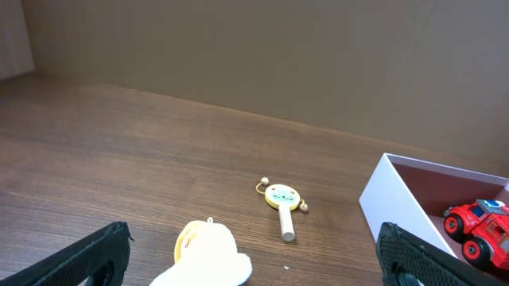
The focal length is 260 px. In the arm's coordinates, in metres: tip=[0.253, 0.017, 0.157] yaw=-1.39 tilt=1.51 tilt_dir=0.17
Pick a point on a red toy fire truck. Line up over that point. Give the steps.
Red toy fire truck: at (475, 222)
Where the gripper would land: below the picture
Error right in the picture: about 0.321 m
Error up in the picture: about 0.176 m
Picture right, in the arm's axes = (cos(yaw), sin(yaw)) = (cos(-1.39), sin(-1.39)) = (0.180, -0.984)
Picture up, in the arm's axes = (-sin(yaw), cos(yaw)) = (0.984, 0.180)
Move = error right * picture right + error up * picture up = 0.321 * (0.180, -0.984) + 0.176 * (0.984, 0.180) = (0.231, -0.284) m
Target = tip + move = (0.253, 0.017) + (0.231, -0.284) = (0.484, -0.267) m
Length of the move = sqrt(0.231^2 + (-0.284)^2) = 0.366 m
Lined up before moving (within 0.02 m)? 0.366 >= 0.02, so no
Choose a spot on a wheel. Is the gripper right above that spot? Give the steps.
Wheel: at (453, 222)
Where the gripper would land: below the picture
Error right in the picture: about 0.320 m
Error up in the picture: about 0.198 m
Picture right, in the arm's axes = (cos(yaw), sin(yaw)) = (cos(-1.39), sin(-1.39)) = (0.180, -0.984)
Picture up, in the arm's axes = (-sin(yaw), cos(yaw)) = (0.984, 0.180)
Move = error right * picture right + error up * picture up = 0.320 * (0.180, -0.984) + 0.198 * (0.984, 0.180) = (0.252, -0.279) m
Target = tip + move = (0.253, 0.017) + (0.252, -0.279) = (0.505, -0.262) m
Length of the move = sqrt(0.252^2 + (-0.279)^2) = 0.376 m
Lined up (within 0.02 m)? 0.376 >= 0.02, so no
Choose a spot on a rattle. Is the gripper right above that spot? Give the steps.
Rattle: at (283, 199)
Where the gripper would land: below the picture
Error right in the picture: about 0.070 m
Error up in the picture: about 0.205 m
Picture right, in the arm's axes = (cos(yaw), sin(yaw)) = (cos(-1.39), sin(-1.39)) = (0.180, -0.984)
Picture up, in the arm's axes = (-sin(yaw), cos(yaw)) = (0.984, 0.180)
Move = error right * picture right + error up * picture up = 0.070 * (0.180, -0.984) + 0.205 * (0.984, 0.180) = (0.214, -0.032) m
Target = tip + move = (0.253, 0.017) + (0.214, -0.032) = (0.467, -0.015) m
Length of the move = sqrt(0.214^2 + (-0.032)^2) = 0.216 m
Lined up (within 0.02 m)? 0.216 >= 0.02, so no
